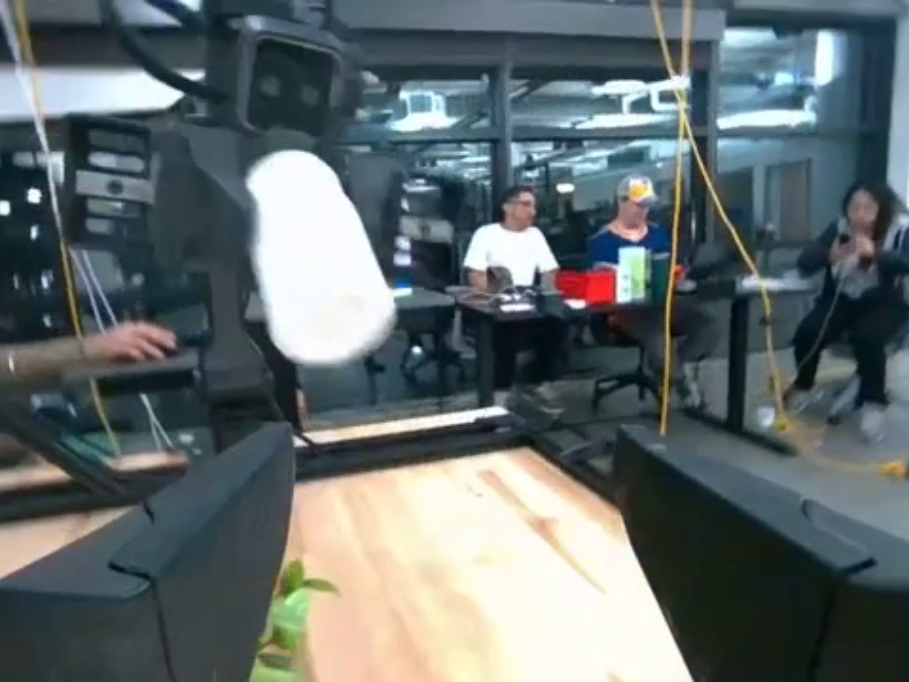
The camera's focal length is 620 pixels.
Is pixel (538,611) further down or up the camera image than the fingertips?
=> down
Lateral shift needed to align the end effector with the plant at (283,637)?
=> left 6.7 centimetres
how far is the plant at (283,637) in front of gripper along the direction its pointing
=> 11.9 centimetres
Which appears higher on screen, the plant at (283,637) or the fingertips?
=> the fingertips
